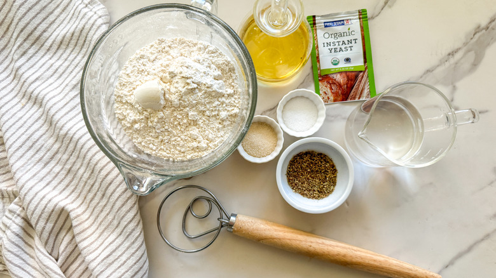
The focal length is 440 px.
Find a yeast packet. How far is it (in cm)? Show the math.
Location: (342, 56)
Edges: (337, 13), (346, 100)
Span in pixels = √((346 − 337)² + (100 − 13)²) = 87 px
Physical span ≈ 10.6 cm
Depth = focal length × physical span / span in pixels = 440 × 10.6 / 87 = 53.6 cm
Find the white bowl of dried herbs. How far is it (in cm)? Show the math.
Location: (315, 175)
Edges: (277, 165), (352, 185)
Span in pixels = √((352 − 277)² + (185 − 165)²) = 78 px
Physical span ≈ 9.0 cm
Depth = focal length × physical span / span in pixels = 440 × 9.0 / 78 = 50.8 cm
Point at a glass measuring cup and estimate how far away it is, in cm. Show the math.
Location: (404, 127)
Edges: (344, 138), (478, 113)
Span in pixels = √((478 − 344)² + (138 − 113)²) = 136 px
Physical span ≈ 15.3 cm
Depth = focal length × physical span / span in pixels = 440 × 15.3 / 136 = 49.5 cm
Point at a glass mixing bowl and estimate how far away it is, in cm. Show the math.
Location: (109, 70)
Edges: (123, 175), (193, 7)
Span in pixels = √((193 − 123)² + (175 − 7)²) = 182 px
Physical span ≈ 18.7 cm
Depth = focal length × physical span / span in pixels = 440 × 18.7 / 182 = 45.2 cm
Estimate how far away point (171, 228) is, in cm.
51.8
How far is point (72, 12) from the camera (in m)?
0.506
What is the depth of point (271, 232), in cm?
49.2
